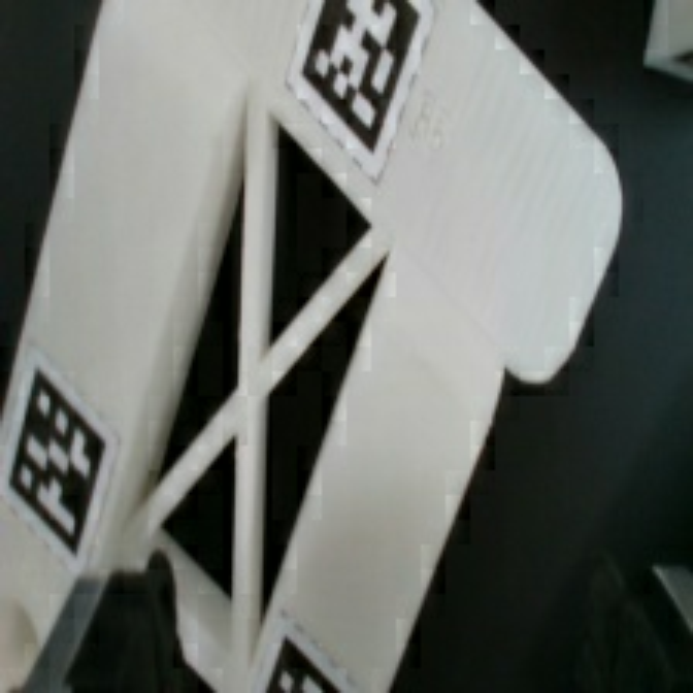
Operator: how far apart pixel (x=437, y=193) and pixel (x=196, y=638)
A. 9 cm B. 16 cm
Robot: A
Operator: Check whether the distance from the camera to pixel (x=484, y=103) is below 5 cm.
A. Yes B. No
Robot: B
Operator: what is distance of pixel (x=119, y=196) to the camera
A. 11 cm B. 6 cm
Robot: A
